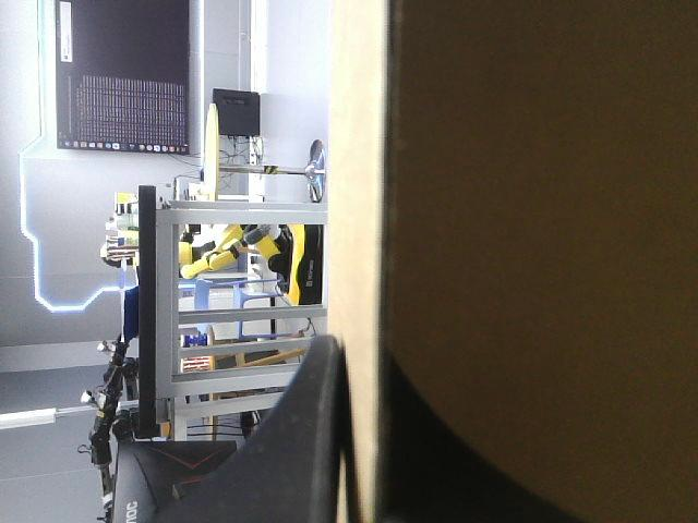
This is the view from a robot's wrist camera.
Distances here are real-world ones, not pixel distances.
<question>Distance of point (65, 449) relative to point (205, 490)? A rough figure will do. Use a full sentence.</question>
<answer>Measured in 3D, the distance from point (205, 490) to point (65, 449) is 4.4 metres.</answer>
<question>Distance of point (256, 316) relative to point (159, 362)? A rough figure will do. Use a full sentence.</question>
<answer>Measured in 3D, the distance from point (159, 362) to point (256, 316) is 1.4 metres.</answer>
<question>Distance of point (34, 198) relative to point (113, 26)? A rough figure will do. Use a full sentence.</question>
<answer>Measured in 3D, the distance from point (113, 26) to point (34, 198) is 1.7 metres.</answer>
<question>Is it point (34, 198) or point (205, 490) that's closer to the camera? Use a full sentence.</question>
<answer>Between point (34, 198) and point (205, 490), the lens is nearest to point (205, 490).</answer>
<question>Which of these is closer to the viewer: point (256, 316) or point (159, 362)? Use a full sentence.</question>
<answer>Checking point (256, 316) against point (159, 362), the one with less depth is point (159, 362).</answer>
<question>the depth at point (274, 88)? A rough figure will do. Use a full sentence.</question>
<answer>The depth of point (274, 88) is 5.0 metres.</answer>
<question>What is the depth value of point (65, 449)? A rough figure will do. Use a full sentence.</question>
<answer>From where the picture was taken, point (65, 449) is about 3.7 metres away.</answer>
